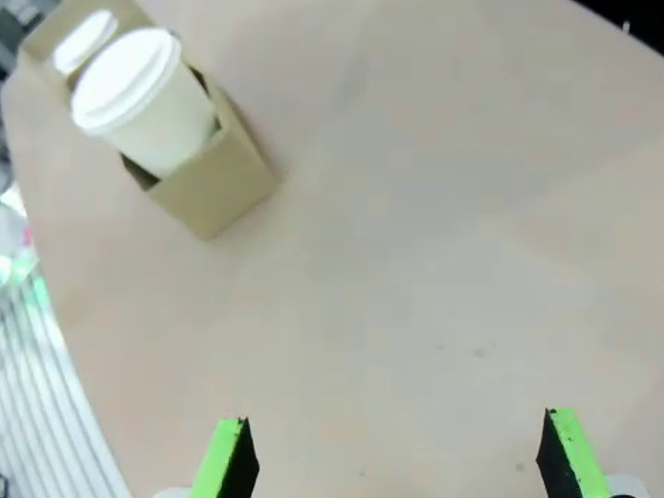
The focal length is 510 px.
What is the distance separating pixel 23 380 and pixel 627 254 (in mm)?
794

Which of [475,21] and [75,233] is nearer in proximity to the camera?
[475,21]

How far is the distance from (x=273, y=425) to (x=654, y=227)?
32.1 centimetres

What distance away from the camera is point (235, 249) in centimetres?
44.2

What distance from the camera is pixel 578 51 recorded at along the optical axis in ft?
1.325

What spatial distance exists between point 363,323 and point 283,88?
0.862 ft

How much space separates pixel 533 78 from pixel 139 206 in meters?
0.399

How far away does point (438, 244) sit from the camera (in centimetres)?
37.9

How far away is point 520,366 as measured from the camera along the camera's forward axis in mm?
323

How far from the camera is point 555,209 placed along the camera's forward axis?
35.7 centimetres

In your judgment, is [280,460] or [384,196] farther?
[384,196]

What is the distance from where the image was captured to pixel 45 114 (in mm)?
671

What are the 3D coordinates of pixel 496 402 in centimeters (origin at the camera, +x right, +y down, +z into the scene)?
(10.9, 10.2, 31.9)

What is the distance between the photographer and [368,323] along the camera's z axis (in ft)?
1.224

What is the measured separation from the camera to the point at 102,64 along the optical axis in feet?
1.080

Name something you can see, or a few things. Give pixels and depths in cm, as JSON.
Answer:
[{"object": "carrier", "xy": [208, 179], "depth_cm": 40.2}]

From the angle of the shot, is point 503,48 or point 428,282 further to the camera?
point 503,48

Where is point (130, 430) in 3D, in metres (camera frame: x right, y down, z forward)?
(-0.181, 0.157, 0.412)
